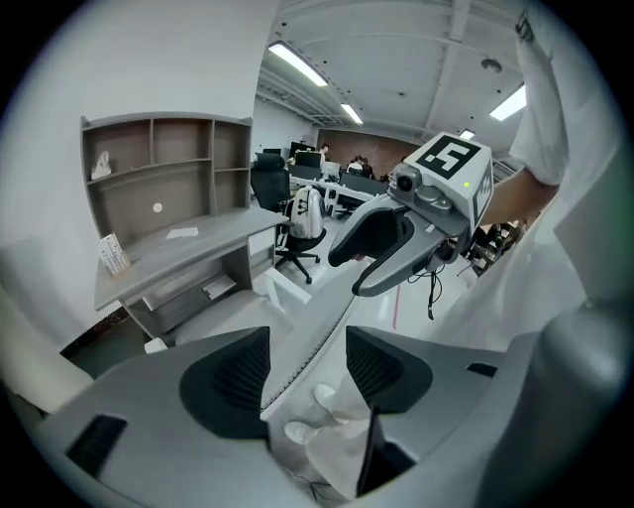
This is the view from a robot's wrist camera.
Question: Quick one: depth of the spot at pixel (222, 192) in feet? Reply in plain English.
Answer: Relative to the camera, the spot at pixel (222, 192) sits at a depth of 2.9 feet.

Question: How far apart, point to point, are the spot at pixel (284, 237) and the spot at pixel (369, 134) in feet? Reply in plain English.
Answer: The actual distance between the spot at pixel (284, 237) and the spot at pixel (369, 134) is close to 17.8 feet.

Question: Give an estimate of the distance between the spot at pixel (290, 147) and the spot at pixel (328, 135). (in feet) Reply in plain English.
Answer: A straight line from the spot at pixel (290, 147) to the spot at pixel (328, 135) would be 5.8 feet long.

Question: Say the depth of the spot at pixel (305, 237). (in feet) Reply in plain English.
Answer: The range from the camera to the spot at pixel (305, 237) is 4.2 feet.

